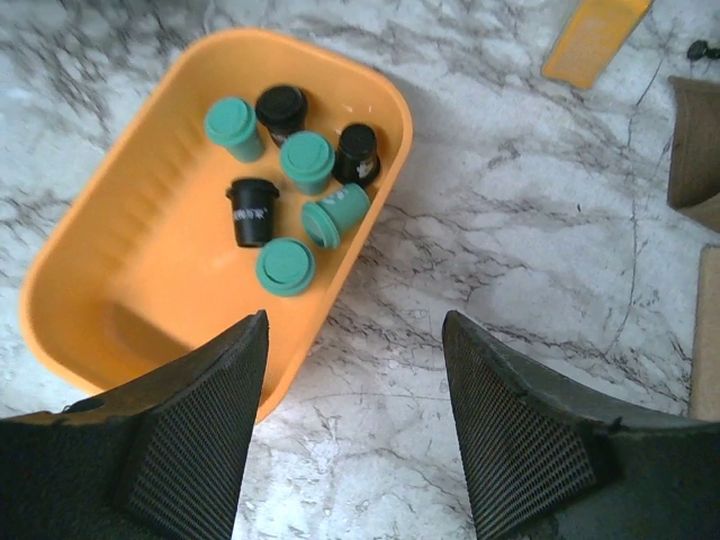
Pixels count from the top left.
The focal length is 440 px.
fingertip-to-brown cloth located at <693, 188> lateral offset (cm; count left as positive) ... -24.9
the brown cloth located at <693, 188> forward distance from tips along the gripper's pointing direction (cm) ... 17.2
the black cap located at <281, 107> lateral offset from the gripper axis (cm; use signs: + is left) ... +4.9
